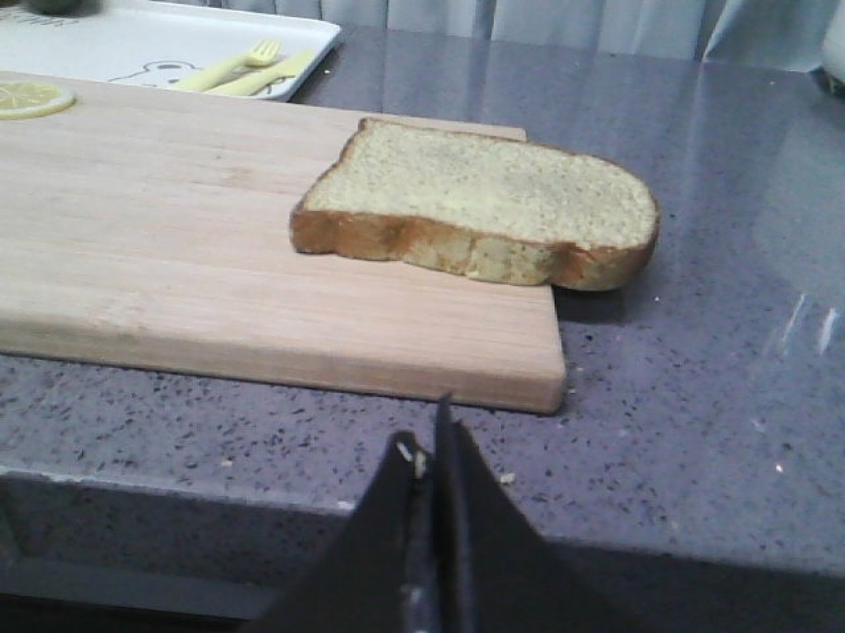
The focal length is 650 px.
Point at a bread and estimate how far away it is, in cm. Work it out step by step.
Pixel: (477, 205)
Opposite edges: (319, 176), (658, 229)
Span in pixels = √((658 - 319)² + (229 - 176)²) = 343 px
Real span ≈ 13.9 cm
Depth = focal length · real span / span in pixels = 650 · 13.9 / 343 = 26.3 cm
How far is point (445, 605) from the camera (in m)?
0.095
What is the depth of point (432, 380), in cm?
20.6
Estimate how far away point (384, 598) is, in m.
0.067
